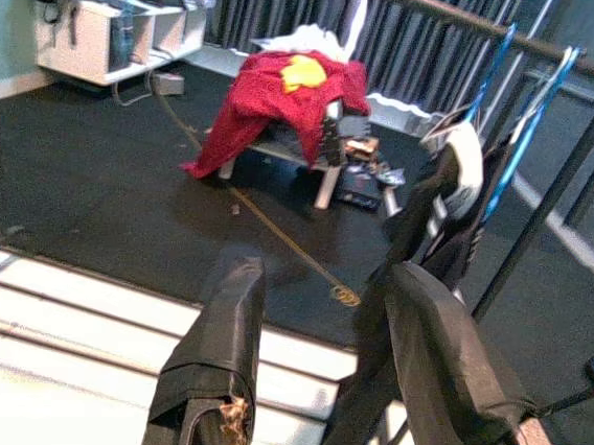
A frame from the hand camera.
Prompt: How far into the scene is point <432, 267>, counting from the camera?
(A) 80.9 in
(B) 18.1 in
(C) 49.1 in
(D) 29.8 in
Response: B

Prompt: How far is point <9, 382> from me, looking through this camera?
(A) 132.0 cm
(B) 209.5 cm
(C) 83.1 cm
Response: C

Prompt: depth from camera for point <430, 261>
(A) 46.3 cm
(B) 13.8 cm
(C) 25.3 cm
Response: A

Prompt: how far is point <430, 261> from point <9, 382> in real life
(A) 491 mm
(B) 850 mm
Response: B

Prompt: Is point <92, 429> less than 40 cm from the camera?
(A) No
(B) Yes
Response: A

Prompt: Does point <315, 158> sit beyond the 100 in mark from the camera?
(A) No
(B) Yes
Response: A

